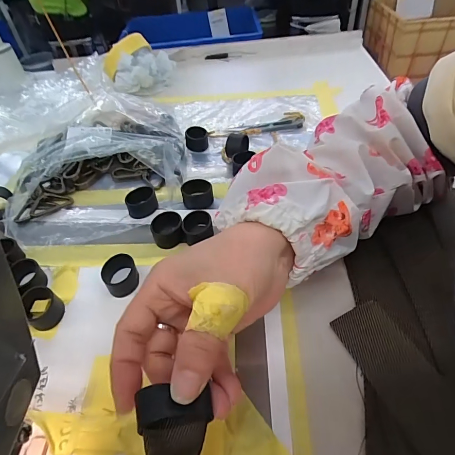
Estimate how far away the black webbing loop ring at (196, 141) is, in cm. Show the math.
Edge pixels: (196, 126), (196, 152)
Real size ≈ 3.2 cm
Size in pixels = 152 − 126 = 26 px
Focal length ≈ 340 px
Distance from the camera = focal length × real size / size in pixels = 340 × 3.2 / 26 = 41.8 cm
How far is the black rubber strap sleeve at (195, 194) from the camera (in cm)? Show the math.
Edge pixels: (181, 193), (213, 193)
Real size ≈ 3.2 cm
Size in pixels = 213 − 181 = 32 px
Distance from the camera = focal length × real size / size in pixels = 340 × 3.2 / 32 = 34.0 cm
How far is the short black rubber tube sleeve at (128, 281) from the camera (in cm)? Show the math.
Edge pixels: (119, 253), (119, 297)
Real size ≈ 3.6 cm
Size in pixels = 297 − 253 = 44 px
Distance from the camera = focal length × real size / size in pixels = 340 × 3.6 / 44 = 27.8 cm
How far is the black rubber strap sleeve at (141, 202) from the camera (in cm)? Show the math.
Edge pixels: (126, 207), (156, 197)
Real size ≈ 3.1 cm
Size in pixels = √((156 − 126)² + (207 − 197)²) = 32 px
Distance from the camera = focal length × real size / size in pixels = 340 × 3.1 / 32 = 32.9 cm
